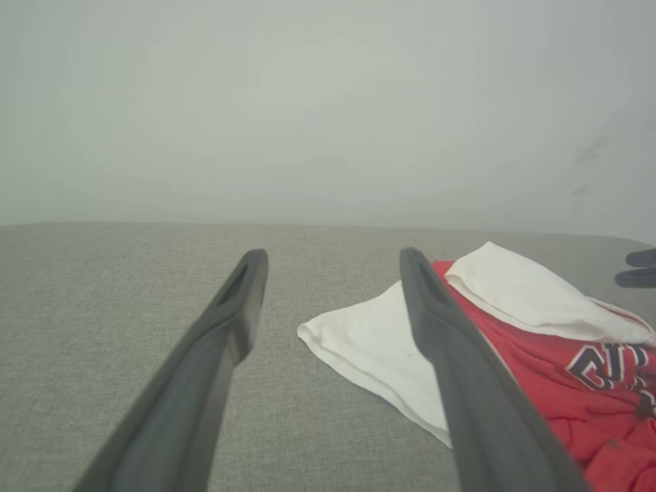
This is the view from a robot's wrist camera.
depth of the point at (297, 309) - 29.7 cm
camera-to-point at (467, 276) distance - 29.1 cm
the point at (229, 190) → the point at (450, 57) length - 45.1 cm
